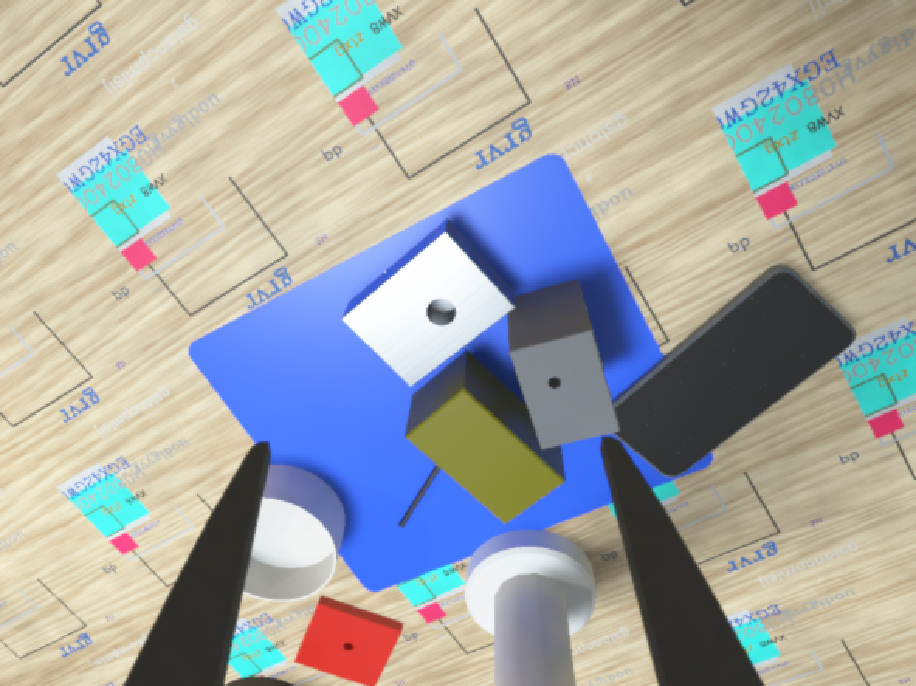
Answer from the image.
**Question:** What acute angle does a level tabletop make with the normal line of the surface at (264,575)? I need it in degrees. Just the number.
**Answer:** 1

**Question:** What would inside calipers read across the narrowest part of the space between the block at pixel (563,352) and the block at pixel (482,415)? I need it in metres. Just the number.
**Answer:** 0.013

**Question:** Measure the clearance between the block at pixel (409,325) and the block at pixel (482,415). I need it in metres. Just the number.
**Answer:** 0.011

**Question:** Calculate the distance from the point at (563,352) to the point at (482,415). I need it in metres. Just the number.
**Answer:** 0.068

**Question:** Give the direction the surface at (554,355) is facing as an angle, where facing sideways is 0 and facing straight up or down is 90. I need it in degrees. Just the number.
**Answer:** 90

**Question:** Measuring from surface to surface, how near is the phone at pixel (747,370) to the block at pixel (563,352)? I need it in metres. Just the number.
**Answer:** 0.019

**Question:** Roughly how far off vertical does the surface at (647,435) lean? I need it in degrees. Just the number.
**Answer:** 90

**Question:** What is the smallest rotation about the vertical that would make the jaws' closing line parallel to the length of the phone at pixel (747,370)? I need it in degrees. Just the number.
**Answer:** 48

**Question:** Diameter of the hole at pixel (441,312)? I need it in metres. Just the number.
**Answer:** 0.017

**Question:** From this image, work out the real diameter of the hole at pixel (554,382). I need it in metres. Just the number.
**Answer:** 0.007

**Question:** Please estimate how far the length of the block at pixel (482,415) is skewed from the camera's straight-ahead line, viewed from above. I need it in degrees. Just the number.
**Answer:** 49

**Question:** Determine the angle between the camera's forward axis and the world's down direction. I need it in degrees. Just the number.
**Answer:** 27

